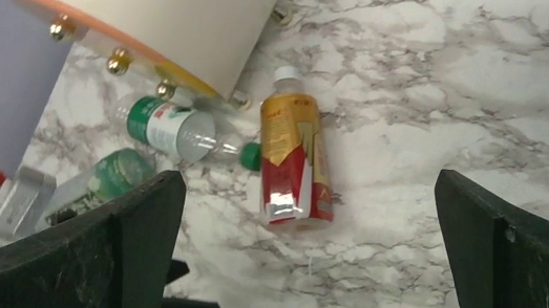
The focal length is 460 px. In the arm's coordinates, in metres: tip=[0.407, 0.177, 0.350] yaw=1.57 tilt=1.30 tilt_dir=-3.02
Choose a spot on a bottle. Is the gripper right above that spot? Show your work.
Bottle: at (181, 130)
Where the gripper would land: (452, 265)
Error right in the image: about -0.283 m
Error up in the image: about 0.157 m
Image right, in the arm's axes = (cos(yaw), sin(yaw)) = (cos(1.57), sin(1.57)) = (0.001, 1.000)
Image up, in the arm's axes = (-sin(yaw), cos(yaw)) = (-1.000, 0.001)
Move = error right * image right + error up * image up = -0.283 * (0.001, 1.000) + 0.157 * (-1.000, 0.001) = (-0.157, -0.283) m
New position = tip + move = (0.407, 0.177) + (-0.157, -0.283) = (0.250, -0.106) m
Distance to move = sqrt((-0.157)^2 + (-0.283)^2) = 0.324 m
Lined up (within 0.02 m)? 0.324 >= 0.02, so no
